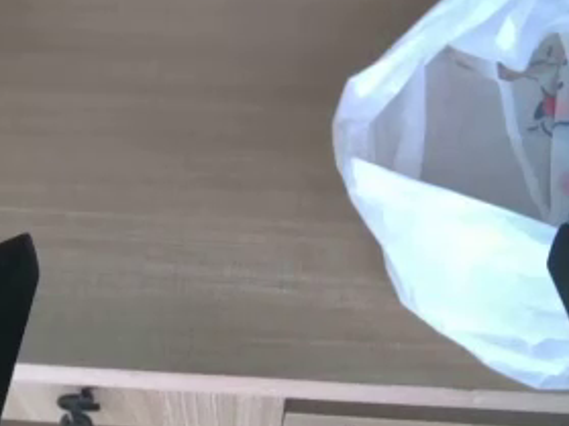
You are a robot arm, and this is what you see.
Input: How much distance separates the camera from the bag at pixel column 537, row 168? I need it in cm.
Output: around 57.3 cm
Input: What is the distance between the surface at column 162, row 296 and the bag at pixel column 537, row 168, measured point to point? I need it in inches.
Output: around 12.6 in
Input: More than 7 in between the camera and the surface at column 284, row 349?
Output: yes
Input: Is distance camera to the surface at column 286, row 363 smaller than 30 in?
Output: yes
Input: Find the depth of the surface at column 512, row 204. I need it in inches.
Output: around 21.5 in
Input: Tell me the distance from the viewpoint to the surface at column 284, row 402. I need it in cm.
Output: around 51.1 cm
